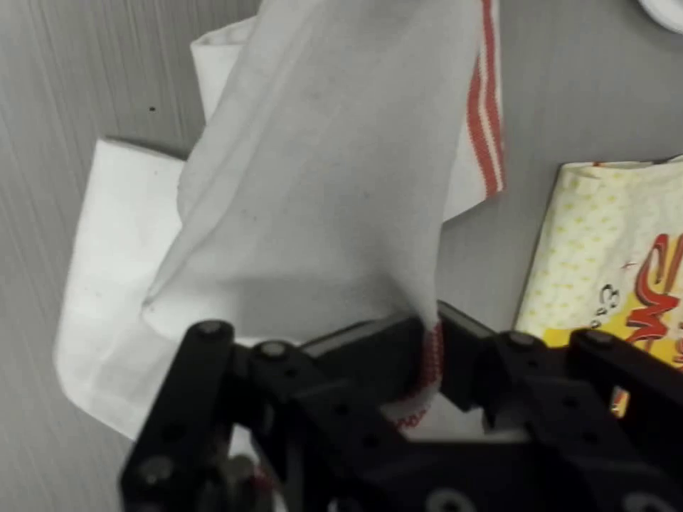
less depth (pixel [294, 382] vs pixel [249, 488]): Pixel [249, 488]
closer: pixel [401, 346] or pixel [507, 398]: Pixel [507, 398]
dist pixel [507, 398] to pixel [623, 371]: 3.5 centimetres
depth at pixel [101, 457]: 35.0 centimetres
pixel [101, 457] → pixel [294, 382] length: 31.0 centimetres
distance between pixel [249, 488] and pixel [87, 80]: 24.0 centimetres
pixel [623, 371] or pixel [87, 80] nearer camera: Pixel [623, 371]
